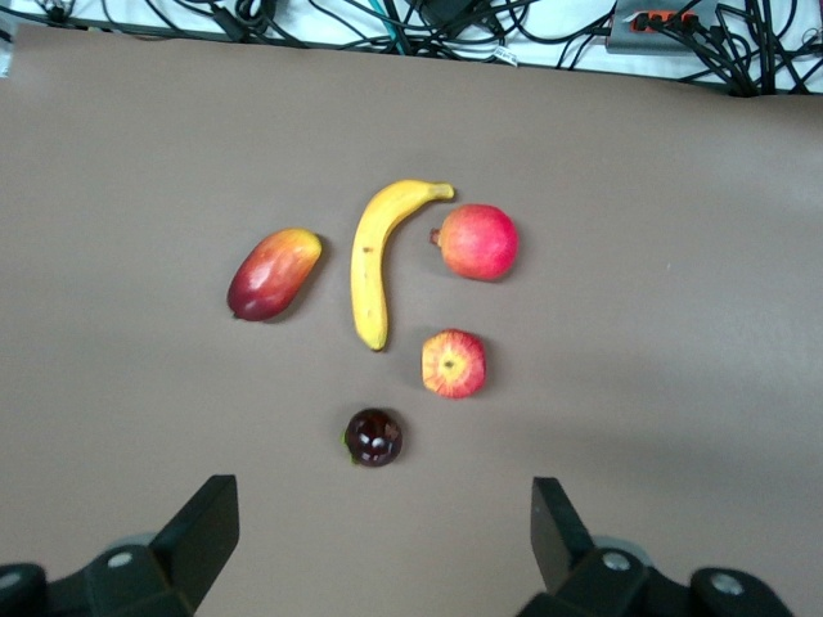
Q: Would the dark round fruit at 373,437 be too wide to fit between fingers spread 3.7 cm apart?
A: Yes
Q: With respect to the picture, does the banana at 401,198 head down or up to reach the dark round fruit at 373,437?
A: Down
